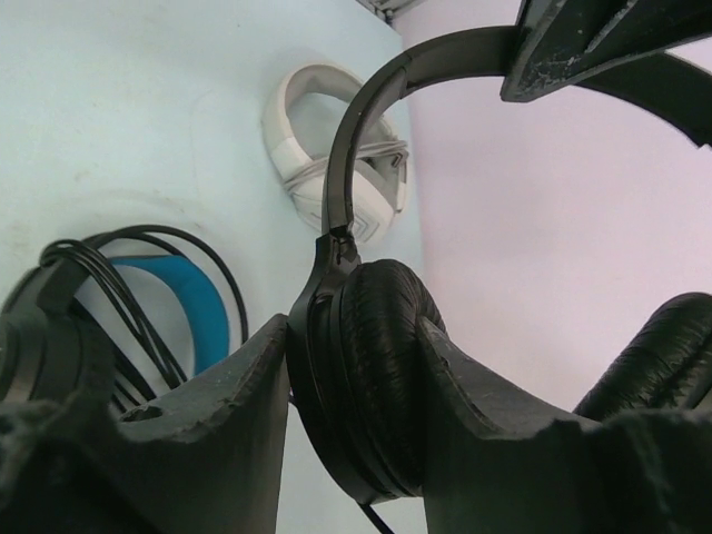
Question: Pushing the slim all-black headphones at pixel x=710, y=358 from its left side in the image, would it travel toward the edge or the middle of the photo?
[a] the edge [b] the middle
Answer: a

Question: Flicking between left and right images of a stereo camera here, which would appear to jump more: the white headphones at pixel x=378, y=194 or the earcup at pixel x=385, y=295?
[a] the earcup [b] the white headphones
Answer: a

Question: To drag the earcup at pixel x=385, y=295 away from the slim all-black headphones at pixel x=710, y=358, should I pull it leftward in the picture?
[a] no [b] yes
Answer: b

Question: Is `depth(the white headphones at pixel x=378, y=194) - depth(the slim all-black headphones at pixel x=710, y=358)` negative or positive?
[a] positive [b] negative
Answer: a

Question: Which of the slim all-black headphones at pixel x=710, y=358 or the white headphones at pixel x=378, y=194 would a wiper moving downward from the image's top border reach sooner?
[a] the white headphones [b] the slim all-black headphones
Answer: a

